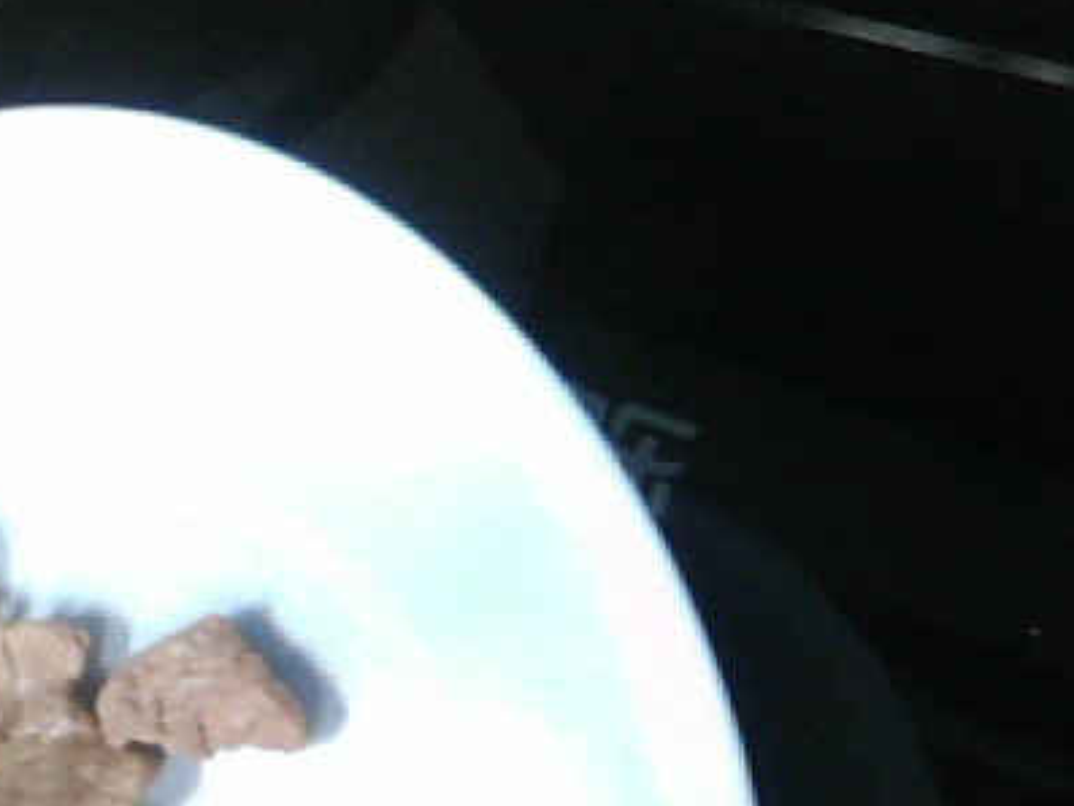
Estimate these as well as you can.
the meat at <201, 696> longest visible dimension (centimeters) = 2.1
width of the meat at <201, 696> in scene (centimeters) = 1.4
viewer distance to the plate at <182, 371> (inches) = 5.6
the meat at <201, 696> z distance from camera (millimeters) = 145
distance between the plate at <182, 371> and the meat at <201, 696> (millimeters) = 35
